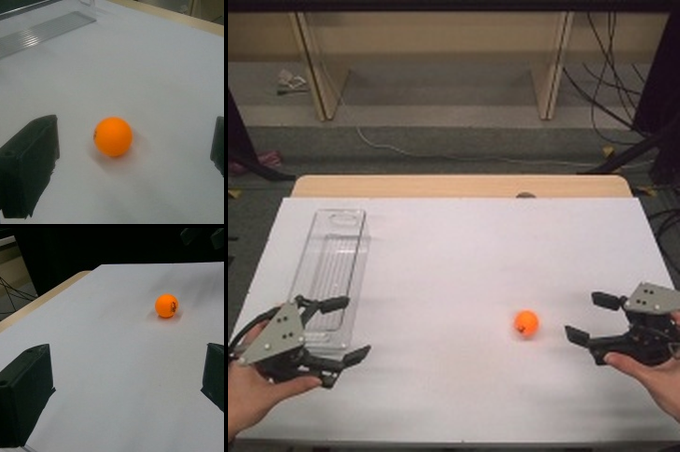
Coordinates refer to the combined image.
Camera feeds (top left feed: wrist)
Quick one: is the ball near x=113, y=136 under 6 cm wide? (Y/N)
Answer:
Y
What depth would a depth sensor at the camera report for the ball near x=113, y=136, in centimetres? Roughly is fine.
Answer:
20 cm
